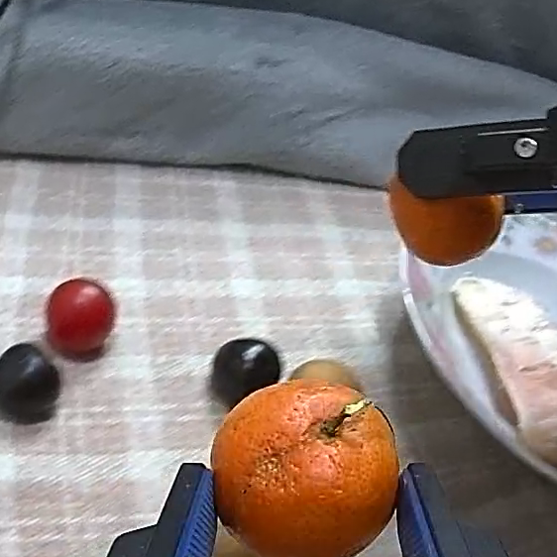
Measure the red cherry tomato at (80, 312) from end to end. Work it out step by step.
True size ≈ 2.6 cm
Endpoints: (80, 278), (80, 355)
Size in the image = 355 - 278 = 77 px
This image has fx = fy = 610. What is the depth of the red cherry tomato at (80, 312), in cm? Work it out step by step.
Depth = focal length * true size / size in the image = 610 * 2.6 / 77 = 20.6 cm
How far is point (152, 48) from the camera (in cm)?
25.9
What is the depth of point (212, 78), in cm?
27.6
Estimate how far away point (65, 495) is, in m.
0.168
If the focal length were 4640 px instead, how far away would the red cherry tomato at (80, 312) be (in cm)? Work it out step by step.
Depth = focal length * true size / size in the image = 4640 * 2.6 / 77 = 156.7 cm
